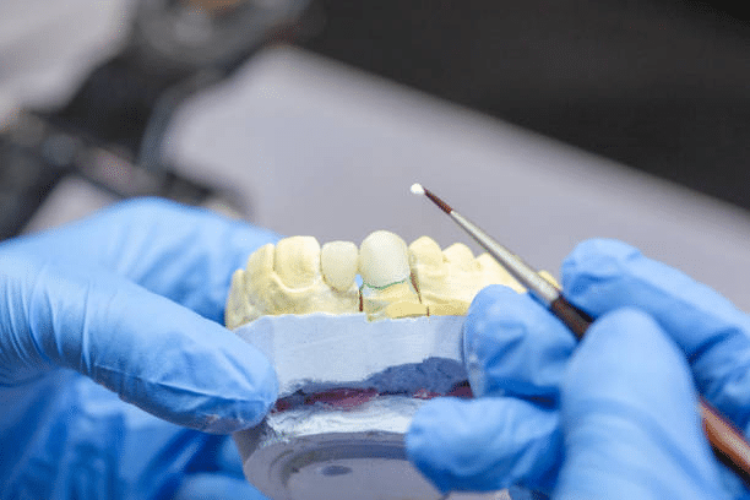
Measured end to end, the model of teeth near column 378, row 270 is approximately 5.6 cm.
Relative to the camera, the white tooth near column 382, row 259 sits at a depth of 20.0 cm.
